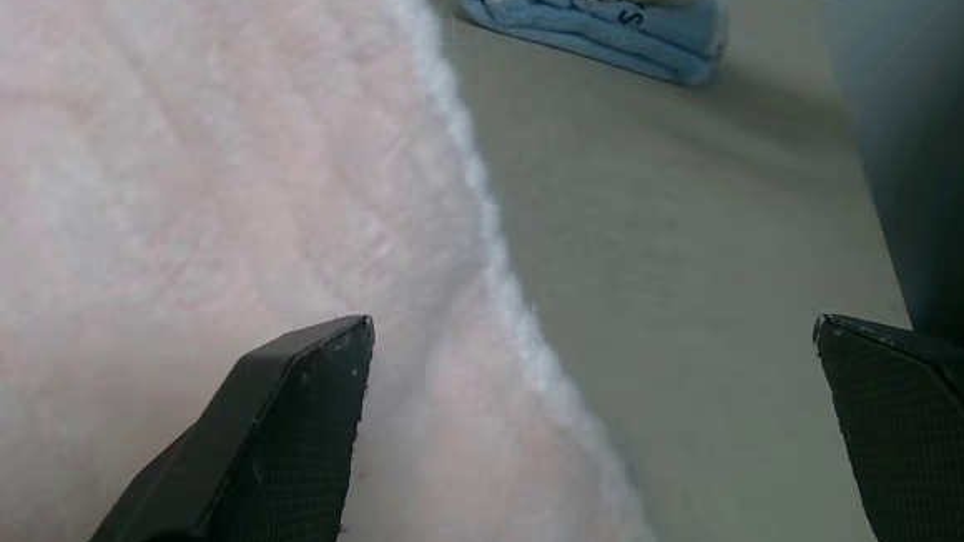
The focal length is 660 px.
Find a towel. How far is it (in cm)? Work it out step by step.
Pixel: (673, 44)
Edges: (462, 1), (725, 40)
Apparent span = sqrt((725 - 462)^2 + (40 - 1)^2) = 266 px
True span ≈ 15.8 cm
Depth = focal length * true span / apparent span = 660 * 15.8 / 266 = 39.2 cm
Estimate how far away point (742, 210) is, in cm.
29.0
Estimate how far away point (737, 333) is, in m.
0.225
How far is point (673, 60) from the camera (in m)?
0.387
